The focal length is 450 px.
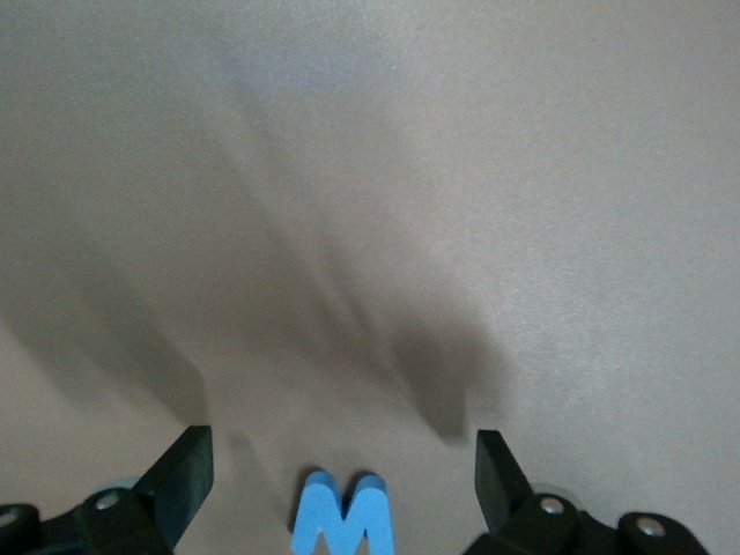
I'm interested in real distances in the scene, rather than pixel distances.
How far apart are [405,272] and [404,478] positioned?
77 millimetres

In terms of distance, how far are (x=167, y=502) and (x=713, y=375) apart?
0.581 feet

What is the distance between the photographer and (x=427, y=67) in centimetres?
13.6

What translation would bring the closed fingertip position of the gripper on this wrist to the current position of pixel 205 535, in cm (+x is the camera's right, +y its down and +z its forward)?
(-5.5, 3.6, 0.8)

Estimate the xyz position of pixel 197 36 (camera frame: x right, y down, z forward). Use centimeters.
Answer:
(-5.4, -7.6, 13.6)

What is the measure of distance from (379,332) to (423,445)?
0.046 meters

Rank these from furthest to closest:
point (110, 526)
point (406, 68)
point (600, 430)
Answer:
1. point (600, 430)
2. point (406, 68)
3. point (110, 526)

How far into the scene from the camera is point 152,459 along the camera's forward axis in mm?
167

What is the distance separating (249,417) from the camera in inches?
6.37

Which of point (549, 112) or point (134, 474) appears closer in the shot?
point (549, 112)

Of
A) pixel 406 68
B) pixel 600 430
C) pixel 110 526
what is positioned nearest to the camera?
pixel 110 526

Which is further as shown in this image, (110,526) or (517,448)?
(517,448)

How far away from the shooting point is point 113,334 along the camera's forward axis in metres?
0.157

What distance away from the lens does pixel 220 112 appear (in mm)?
141

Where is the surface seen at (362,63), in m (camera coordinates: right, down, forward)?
(-0.003, -0.067, 0.136)

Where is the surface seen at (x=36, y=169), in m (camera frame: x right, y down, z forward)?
(-0.111, -0.037, 0.147)

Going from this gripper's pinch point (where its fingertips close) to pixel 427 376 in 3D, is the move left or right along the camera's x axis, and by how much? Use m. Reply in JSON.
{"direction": "right", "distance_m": 0.029}

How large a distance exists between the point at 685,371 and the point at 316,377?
0.127m

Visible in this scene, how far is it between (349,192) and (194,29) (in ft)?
0.224

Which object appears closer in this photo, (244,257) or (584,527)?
(584,527)

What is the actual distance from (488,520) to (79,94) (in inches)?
7.19

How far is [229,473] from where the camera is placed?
0.167 meters

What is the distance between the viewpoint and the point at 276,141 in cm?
14.2

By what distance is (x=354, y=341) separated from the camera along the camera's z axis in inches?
6.09

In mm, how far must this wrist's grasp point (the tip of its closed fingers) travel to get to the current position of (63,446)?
107

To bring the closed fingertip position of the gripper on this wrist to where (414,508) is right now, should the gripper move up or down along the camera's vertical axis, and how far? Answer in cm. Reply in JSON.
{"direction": "down", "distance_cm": 2.2}

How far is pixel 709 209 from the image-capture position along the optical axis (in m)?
0.142
